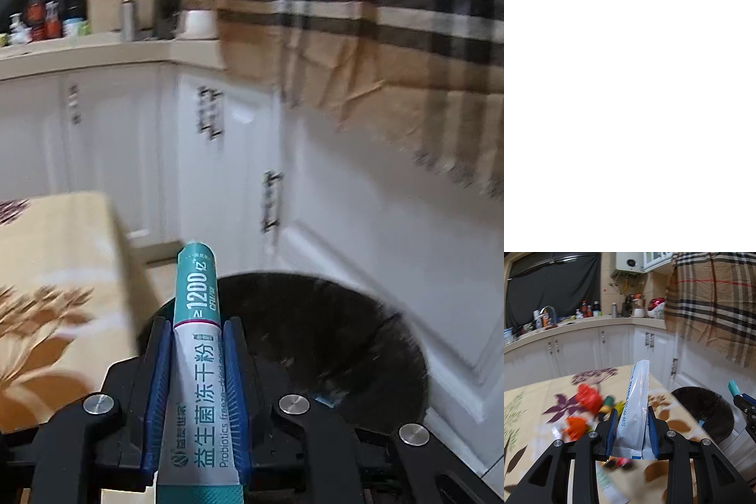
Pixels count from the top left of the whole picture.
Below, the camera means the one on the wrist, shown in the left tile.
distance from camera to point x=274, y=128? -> 68.3 cm
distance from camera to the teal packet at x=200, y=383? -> 9.8 cm
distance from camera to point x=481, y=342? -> 37.8 cm
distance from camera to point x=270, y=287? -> 45.7 cm
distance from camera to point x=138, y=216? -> 131.3 cm
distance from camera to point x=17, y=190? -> 105.5 cm
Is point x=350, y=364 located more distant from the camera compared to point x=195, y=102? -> no
